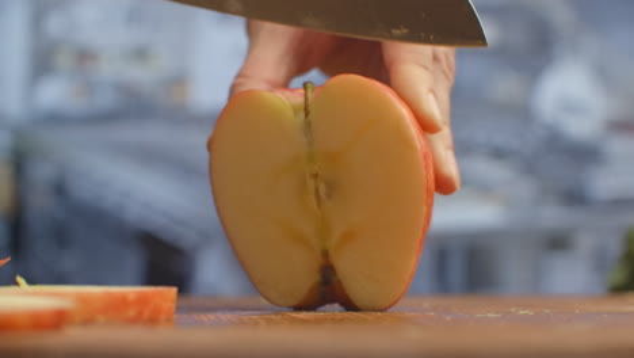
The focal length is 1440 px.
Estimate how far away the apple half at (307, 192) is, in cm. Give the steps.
Edge pixels: (344, 74), (346, 308)
Physical size ≈ 7.4 cm
Size in pixels = sqrt((346 - 344)^2 + (308 - 74)^2) = 234 px
Distance = focal length * physical size / size in pixels = 1440 * 7.4 / 234 = 45.5 cm
